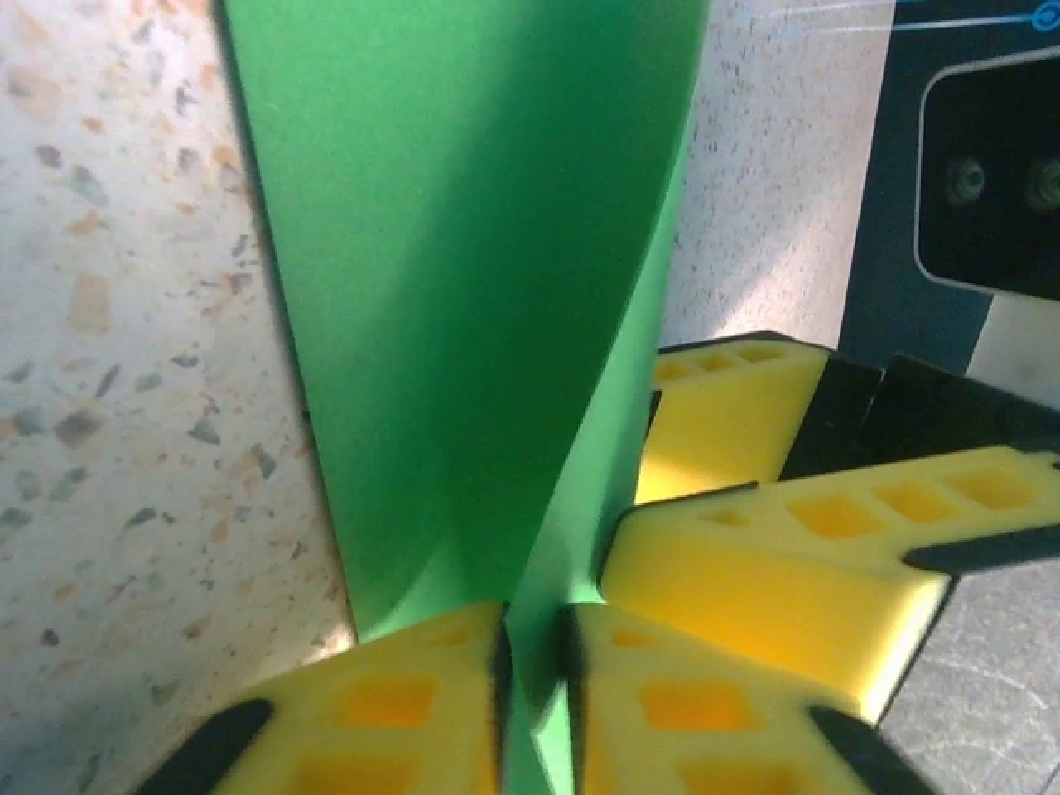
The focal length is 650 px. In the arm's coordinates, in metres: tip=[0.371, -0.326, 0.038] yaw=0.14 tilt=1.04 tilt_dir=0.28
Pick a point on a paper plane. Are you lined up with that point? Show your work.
Paper plane: at (464, 249)
Spot straight below the gripper: (456, 599)
Gap right in the image: about 0.006 m
Gap up in the image: about 0.054 m
Image right, in the arm's axes = (cos(yaw), sin(yaw)) = (cos(0.14), sin(0.14)) = (0.990, 0.140)
Image up, in the arm's axes = (-sin(yaw), cos(yaw)) = (-0.140, 0.990)
Move = gap right * image right + gap up * image up = 0.006 * (0.990, 0.140) + 0.054 * (-0.140, 0.990) = (-0.002, 0.054) m
Target = tip + move = (0.371, -0.326) + (-0.002, 0.054) = (0.369, -0.272) m
Length of the move = sqrt((-0.002)^2 + 0.054^2) = 0.054 m
Lined up (within 0.02 m)? 0.054 >= 0.02, so no
